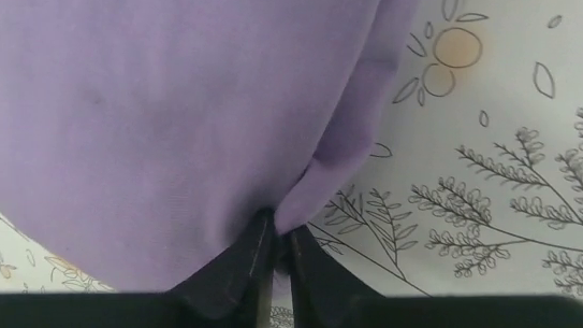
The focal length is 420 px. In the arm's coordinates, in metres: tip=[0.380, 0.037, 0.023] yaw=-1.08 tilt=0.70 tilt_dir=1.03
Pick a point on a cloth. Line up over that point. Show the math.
Cloth: at (165, 74)
Spot straight below the gripper: (285, 217)
Gap right in the picture ≈ -0.046 m
Gap up in the picture ≈ 0.050 m
Picture right, in the arm's axes = (cos(yaw), sin(yaw)) = (cos(-1.08), sin(-1.08)) = (0.471, -0.882)
Picture up, in the arm's axes = (-sin(yaw), cos(yaw)) = (0.882, 0.471)
Move = gap right · picture right + gap up · picture up = -0.046 · (0.471, -0.882) + 0.050 · (0.882, 0.471) = (0.022, 0.064) m
Target = tip + move = (0.380, 0.037) + (0.022, 0.064) = (0.402, 0.101) m
Distance to move = √(0.022² + 0.064²) = 0.068 m
Lined up to begin with (within 0.02 m)? 0.068 ≥ 0.02, so no
